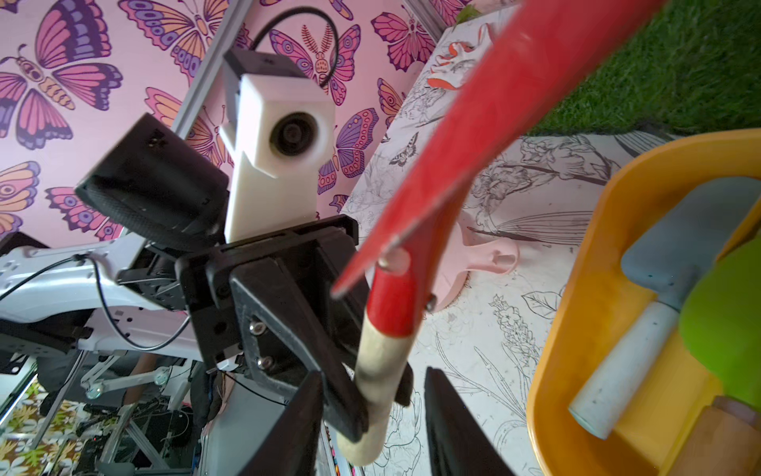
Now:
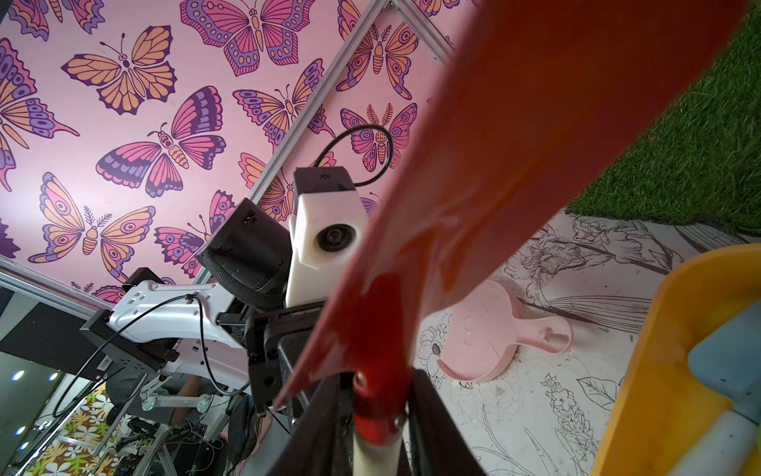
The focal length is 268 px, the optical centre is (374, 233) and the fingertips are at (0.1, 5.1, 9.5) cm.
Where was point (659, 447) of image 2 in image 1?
[592, 344]
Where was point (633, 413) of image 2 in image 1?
[573, 316]
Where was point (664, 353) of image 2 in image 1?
[602, 257]
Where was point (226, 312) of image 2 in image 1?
[129, 268]
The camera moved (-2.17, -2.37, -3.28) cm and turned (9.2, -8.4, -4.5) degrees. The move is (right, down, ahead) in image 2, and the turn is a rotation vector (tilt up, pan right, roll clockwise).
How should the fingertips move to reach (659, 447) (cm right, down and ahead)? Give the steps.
Match in image 1: (592, 344)
Lens distortion: small
With the camera's turn undone = (592, 344) rotated by (-9.2, 8.4, 4.5) degrees = (681, 446)
Disparity in x = 681 - 659 = 22 px
Pixels from centre = 681 - 374 = 307 px
Depth = (focal length * move right - pixels from centre * move ahead) / disparity = (268 * (-2.17) - 307 * (-3.28)) / 22 = (-581.56 - (-1006.96)) / 22 = 425.4 / 22 = 19.3 cm
Right of the camera ≈ 20.7 cm
Down from the camera ≈ 14.5 cm
Offset = (right, down, depth) - fingertips = (20.7, 14.5, 19.3) - (0.1, 5.1, 9.5) = (20.6, 9.4, 9.8) cm
Would closing now pinch that exact spot? no
